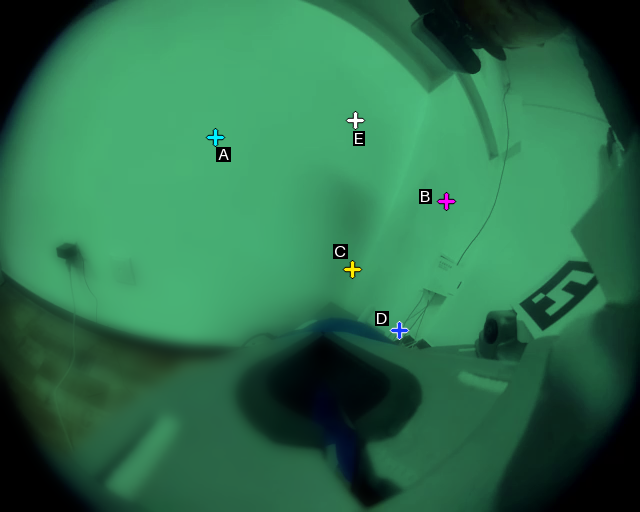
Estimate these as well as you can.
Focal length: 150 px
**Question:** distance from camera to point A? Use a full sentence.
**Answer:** The range from the camera to point A is 25.0 cm.

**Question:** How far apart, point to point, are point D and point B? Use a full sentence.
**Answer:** Measured point to point, point D and point B are 70.9 cm apart.

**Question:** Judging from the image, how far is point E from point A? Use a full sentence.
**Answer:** The estimated distance from point A to point E is 37.4 cm.

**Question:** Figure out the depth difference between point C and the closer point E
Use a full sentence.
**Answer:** How much farther point C is than point E from the camera: 22.9 cm.

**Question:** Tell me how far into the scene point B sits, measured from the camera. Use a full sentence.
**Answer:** In camera coordinates, point B has a depth of 52.8 cm.

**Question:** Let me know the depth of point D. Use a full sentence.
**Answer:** From the viewpoint of this photo, point D is 75.6 cm away.

